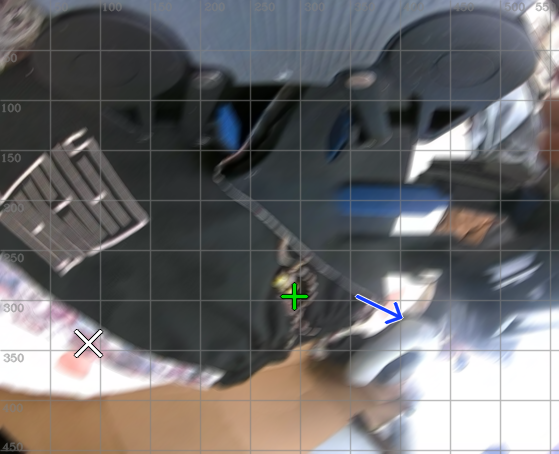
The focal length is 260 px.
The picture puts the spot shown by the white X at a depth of 177 mm.
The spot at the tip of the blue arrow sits 579 mm from the camera.
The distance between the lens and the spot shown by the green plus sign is 308 mm.
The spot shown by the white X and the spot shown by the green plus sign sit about 246 mm from each other.
